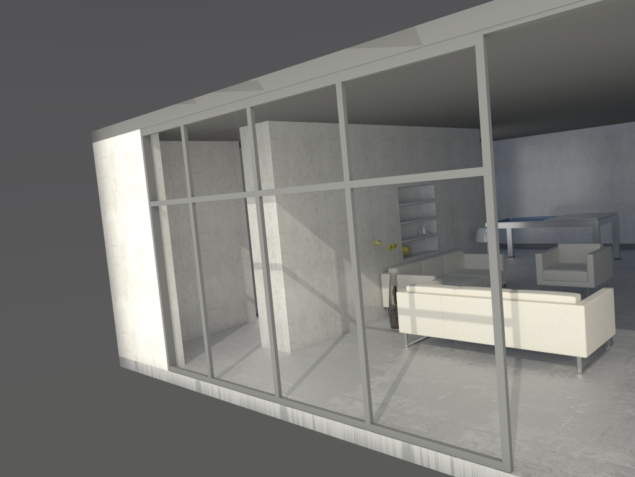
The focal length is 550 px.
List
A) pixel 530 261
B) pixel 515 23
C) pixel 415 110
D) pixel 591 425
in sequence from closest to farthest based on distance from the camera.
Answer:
pixel 515 23 < pixel 591 425 < pixel 415 110 < pixel 530 261

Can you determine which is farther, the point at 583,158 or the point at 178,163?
the point at 583,158

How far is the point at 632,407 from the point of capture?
3893 millimetres

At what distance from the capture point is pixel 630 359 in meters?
4.85

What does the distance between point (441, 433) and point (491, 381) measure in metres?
1.06

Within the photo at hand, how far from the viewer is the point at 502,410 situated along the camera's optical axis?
3.16 meters

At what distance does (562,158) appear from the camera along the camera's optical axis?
461 inches

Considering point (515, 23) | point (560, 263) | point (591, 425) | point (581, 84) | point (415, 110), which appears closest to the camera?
point (515, 23)

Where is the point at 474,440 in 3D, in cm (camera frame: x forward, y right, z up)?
(361, 103, -133)

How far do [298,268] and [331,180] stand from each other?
1.15 metres

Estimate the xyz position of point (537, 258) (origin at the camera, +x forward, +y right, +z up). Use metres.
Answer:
(7.56, 3.02, -0.28)

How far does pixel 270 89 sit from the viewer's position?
163 inches

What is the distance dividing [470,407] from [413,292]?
1.68 metres

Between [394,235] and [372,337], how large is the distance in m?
1.65

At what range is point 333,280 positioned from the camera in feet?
21.3

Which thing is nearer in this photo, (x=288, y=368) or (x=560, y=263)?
(x=288, y=368)

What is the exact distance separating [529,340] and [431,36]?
2925mm

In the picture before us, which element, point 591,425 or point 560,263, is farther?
point 560,263

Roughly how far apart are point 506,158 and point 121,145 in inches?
366

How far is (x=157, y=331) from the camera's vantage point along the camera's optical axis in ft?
19.0

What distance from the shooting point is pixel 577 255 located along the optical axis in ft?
25.4

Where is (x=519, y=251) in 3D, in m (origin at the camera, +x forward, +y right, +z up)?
(12.08, 4.43, -0.29)

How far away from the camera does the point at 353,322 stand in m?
6.76
